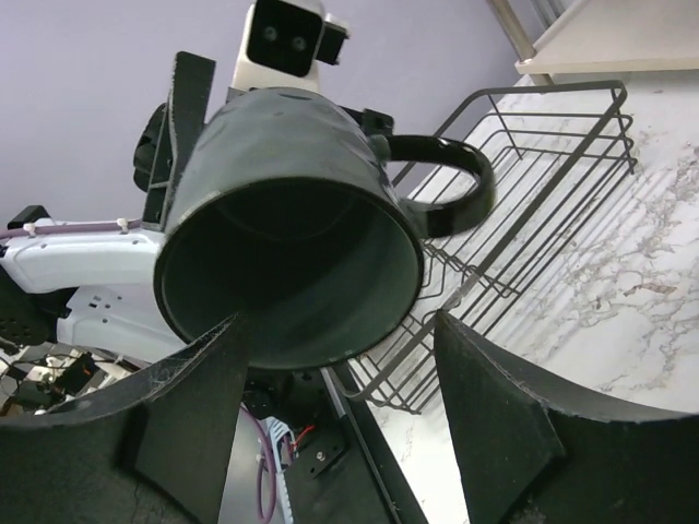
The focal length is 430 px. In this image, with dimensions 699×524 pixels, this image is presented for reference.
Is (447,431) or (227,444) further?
(447,431)

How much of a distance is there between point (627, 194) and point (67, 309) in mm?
611

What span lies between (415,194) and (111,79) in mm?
526

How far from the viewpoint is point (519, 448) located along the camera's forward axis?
0.08 meters

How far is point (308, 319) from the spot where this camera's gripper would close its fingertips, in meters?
0.04

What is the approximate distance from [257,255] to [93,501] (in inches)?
5.74

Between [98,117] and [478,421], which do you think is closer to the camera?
[478,421]

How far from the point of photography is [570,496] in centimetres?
6.3

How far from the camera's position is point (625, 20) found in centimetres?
54.8

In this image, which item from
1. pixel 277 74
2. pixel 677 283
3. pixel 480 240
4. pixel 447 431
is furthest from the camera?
pixel 480 240

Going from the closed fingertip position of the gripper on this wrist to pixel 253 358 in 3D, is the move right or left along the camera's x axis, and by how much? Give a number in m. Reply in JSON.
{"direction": "left", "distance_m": 0.035}

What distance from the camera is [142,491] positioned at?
0.230 feet

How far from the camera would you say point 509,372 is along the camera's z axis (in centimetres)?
9.0

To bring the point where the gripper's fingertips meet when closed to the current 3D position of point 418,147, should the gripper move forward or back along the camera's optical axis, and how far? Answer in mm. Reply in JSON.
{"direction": "forward", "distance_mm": 22}

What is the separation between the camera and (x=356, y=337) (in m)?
0.17

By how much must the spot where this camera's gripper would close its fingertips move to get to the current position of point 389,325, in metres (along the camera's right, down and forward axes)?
(0.018, 0.003, 0.013)

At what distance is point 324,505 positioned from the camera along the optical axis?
481 mm

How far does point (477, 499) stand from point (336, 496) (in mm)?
432

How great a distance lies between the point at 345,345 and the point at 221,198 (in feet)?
0.27

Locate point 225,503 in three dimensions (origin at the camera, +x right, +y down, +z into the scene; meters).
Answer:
(-0.175, 0.346, 0.608)

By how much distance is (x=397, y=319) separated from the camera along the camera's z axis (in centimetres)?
16.0

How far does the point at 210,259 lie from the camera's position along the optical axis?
0.588ft

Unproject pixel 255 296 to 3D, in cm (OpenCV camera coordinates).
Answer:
(-4.1, 1.5, 18.8)

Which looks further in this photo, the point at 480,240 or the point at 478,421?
the point at 480,240

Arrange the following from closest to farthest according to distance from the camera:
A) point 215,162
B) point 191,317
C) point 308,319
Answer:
point 215,162 < point 191,317 < point 308,319

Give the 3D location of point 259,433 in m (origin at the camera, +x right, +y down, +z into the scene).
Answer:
(-0.132, 0.256, 0.637)

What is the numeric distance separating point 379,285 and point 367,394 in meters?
0.25
